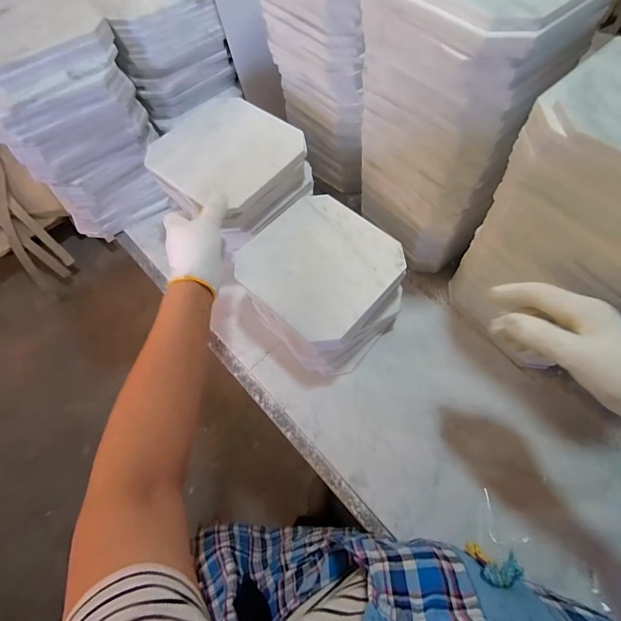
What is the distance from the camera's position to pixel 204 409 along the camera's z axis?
52.91 inches

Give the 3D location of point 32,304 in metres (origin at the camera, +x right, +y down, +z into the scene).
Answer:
(-1.216, -0.034, 1.615)

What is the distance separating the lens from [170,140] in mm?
555

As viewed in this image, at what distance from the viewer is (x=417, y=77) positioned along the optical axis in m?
0.364

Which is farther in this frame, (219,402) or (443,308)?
(219,402)

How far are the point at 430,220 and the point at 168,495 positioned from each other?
1.528 ft

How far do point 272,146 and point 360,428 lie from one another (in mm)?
442

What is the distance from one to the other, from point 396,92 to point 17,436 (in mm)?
1877

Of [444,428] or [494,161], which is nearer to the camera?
[494,161]

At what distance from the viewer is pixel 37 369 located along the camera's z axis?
1610 millimetres

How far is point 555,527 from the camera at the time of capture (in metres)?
0.488

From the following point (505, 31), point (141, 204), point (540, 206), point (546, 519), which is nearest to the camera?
point (505, 31)

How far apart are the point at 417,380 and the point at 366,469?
152 mm

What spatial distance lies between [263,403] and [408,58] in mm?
495

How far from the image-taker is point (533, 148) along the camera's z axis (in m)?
0.314

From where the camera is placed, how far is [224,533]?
67.8 cm

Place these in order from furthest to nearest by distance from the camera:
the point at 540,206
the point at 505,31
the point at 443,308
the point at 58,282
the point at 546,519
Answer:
1. the point at 58,282
2. the point at 443,308
3. the point at 546,519
4. the point at 540,206
5. the point at 505,31

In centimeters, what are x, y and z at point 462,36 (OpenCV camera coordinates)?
(13.2, -23.9, 29.6)

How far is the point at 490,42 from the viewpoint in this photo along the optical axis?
0.289 m

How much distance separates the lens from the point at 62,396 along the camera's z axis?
5.322 feet

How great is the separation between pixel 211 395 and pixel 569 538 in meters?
1.104

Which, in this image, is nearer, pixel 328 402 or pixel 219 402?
pixel 328 402

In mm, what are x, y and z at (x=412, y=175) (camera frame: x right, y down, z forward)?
(143, -191, 494)
